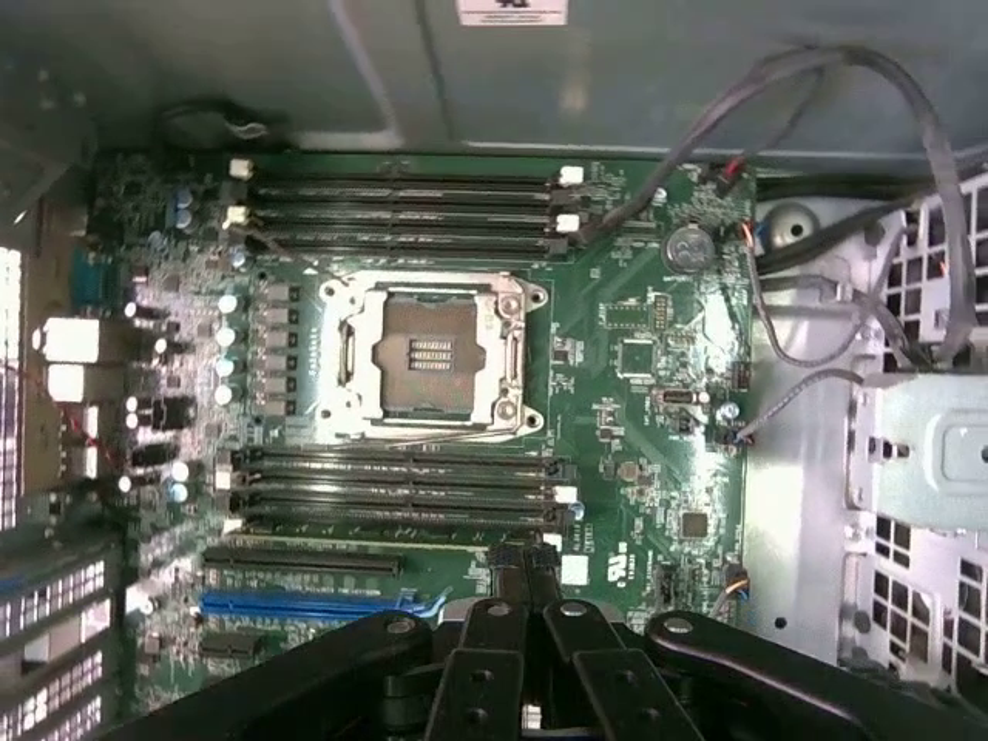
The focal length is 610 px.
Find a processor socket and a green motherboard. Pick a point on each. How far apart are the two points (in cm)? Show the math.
Processor socket: at (423, 348), depth: about 27.5 cm
Green motherboard: at (331, 301), depth: about 27.8 cm
Difference across the image: about 4.8 cm
Depth difference = 27.8 - 27.5 = 0.3 cm
Straight-line distance = sqrt(difference across the image^2 + depth difference^2) = sqrt(4.8^2 + 0.3^2) = 4.8 cm
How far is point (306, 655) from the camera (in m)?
0.090
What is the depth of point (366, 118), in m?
0.252
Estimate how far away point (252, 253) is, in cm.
27.9
